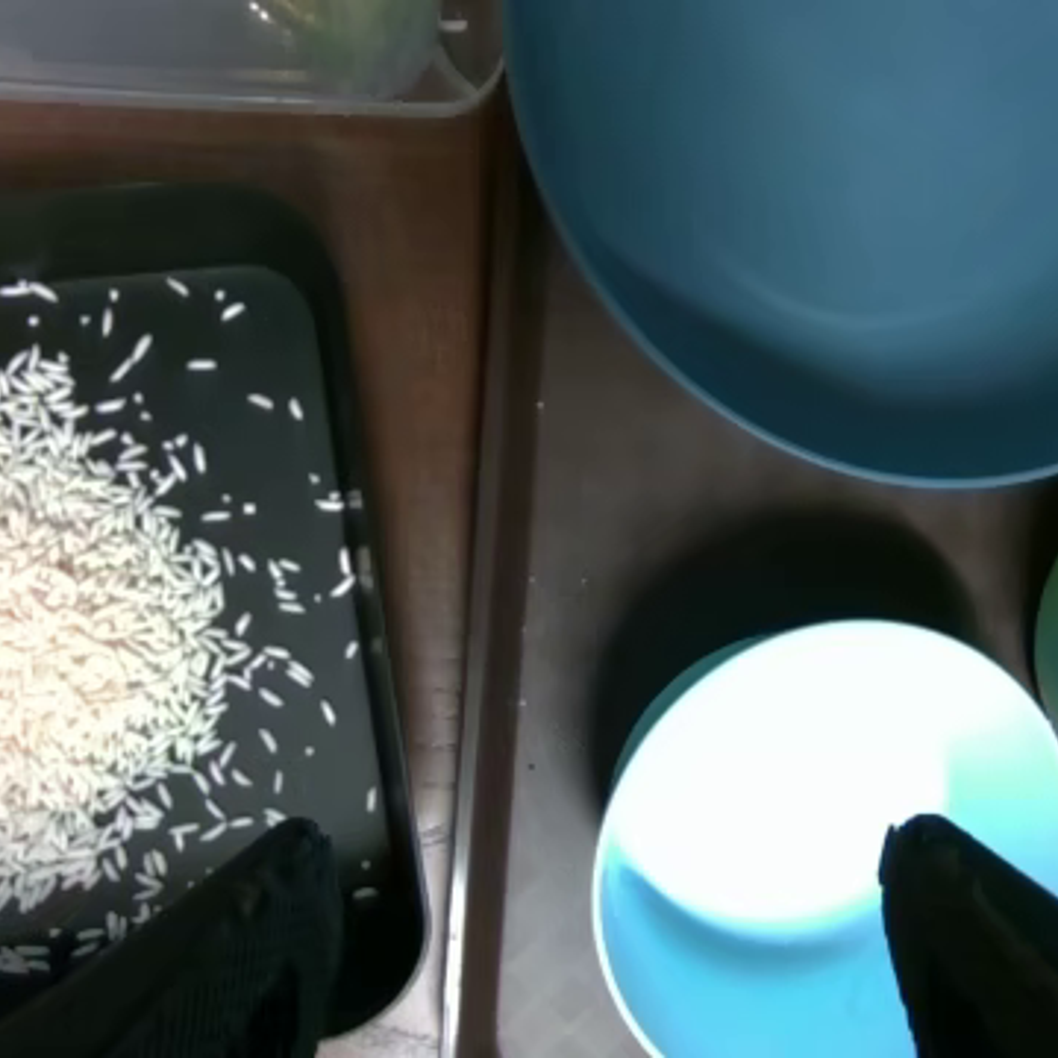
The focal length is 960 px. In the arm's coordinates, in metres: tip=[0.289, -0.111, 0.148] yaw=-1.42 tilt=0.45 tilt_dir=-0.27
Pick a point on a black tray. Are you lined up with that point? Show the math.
Black tray: pixel (98, 245)
Where the gripper would land: (485, 632)
Offset right in the picture ≈ -0.091 m
Offset up in the picture ≈ 0.094 m
Picture right, in the arm's axes = (cos(yaw), sin(yaw)) = (cos(-1.42), sin(-1.42)) = (0.150, -0.989)
Picture up, in the arm's axes = (-sin(yaw), cos(yaw)) = (0.989, 0.150)
Move = offset right × picture right + offset up × picture up = -0.091 × (0.150, -0.989) + 0.094 × (0.989, 0.150) = (0.079, 0.104) m
New position = tip + move = (0.289, -0.111) + (0.079, 0.104) = (0.368, -0.007) m
Length of the move = √(0.079² + 0.104²) = 0.131 m
Lined up (within 0.02 m)? 0.131 ≥ 0.02, so no
